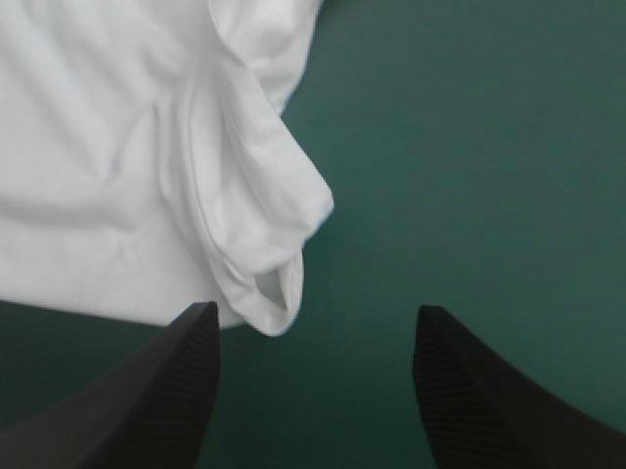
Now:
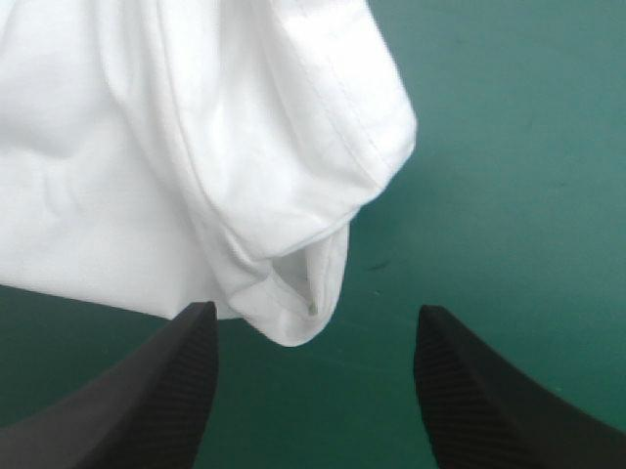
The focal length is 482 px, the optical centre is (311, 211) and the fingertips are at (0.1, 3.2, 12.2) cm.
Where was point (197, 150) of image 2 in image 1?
[209, 219]
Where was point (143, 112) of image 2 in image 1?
[179, 204]
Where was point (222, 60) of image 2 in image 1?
[222, 173]
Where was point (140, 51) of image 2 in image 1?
[178, 172]
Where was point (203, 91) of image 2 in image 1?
[212, 189]
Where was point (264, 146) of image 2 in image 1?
[247, 215]
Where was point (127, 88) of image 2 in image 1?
[171, 192]
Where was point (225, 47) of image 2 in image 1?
[223, 167]
